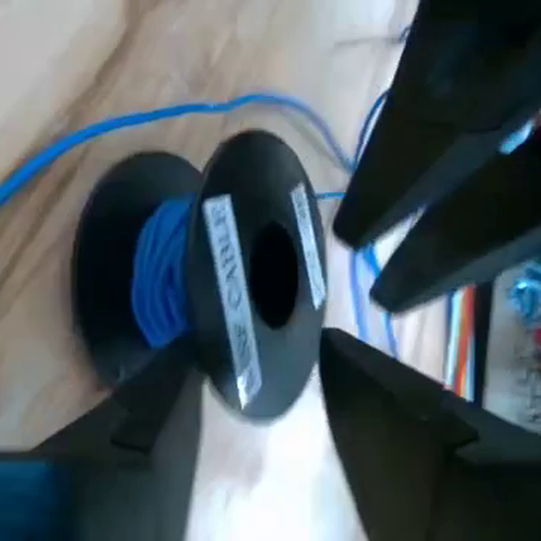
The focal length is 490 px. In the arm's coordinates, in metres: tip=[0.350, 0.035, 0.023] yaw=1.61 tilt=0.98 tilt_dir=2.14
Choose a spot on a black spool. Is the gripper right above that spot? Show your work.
Black spool: at (257, 271)
Going straight down, the gripper lands at: (258, 348)
Offset right in the image ≈ 0.000 m
Offset up in the image ≈ 0.017 m
Image right, in the arm's axes = (cos(yaw), sin(yaw)) = (cos(1.61), sin(1.61)) = (-0.039, 0.999)
Image up, in the arm's axes = (-sin(yaw), cos(yaw)) = (-0.999, -0.039)
Move = offset right × image right + offset up × image up = 0.000 × (-0.039, 0.999) + 0.017 × (-0.999, -0.039) = (-0.017, -0.001) m
New position = tip + move = (0.350, 0.035) + (-0.017, -0.001) = (0.333, 0.034) m
Distance to move = √((-0.017)² + (-0.001)²) = 0.017 m
Lined up (within 0.02 m)? 0.017 < 0.02, so yes
